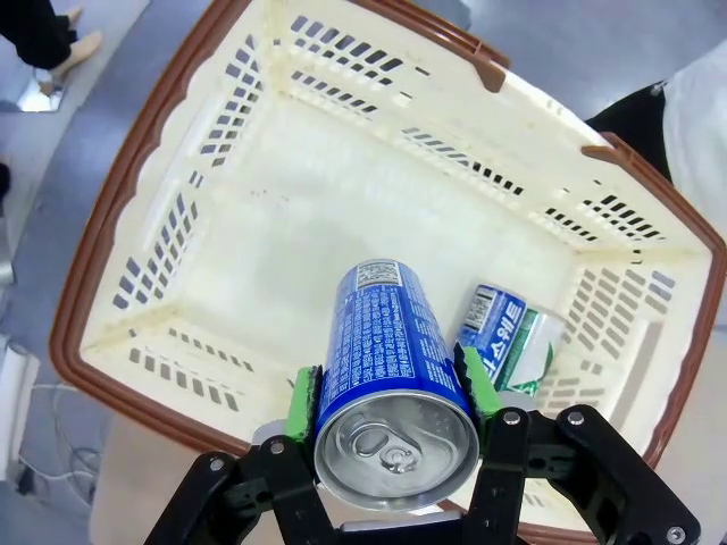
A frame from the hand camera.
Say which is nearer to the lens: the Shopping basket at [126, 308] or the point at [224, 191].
the Shopping basket at [126, 308]

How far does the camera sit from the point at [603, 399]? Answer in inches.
11.9 in

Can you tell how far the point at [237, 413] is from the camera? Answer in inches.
8.8 in

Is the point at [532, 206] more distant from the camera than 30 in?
no

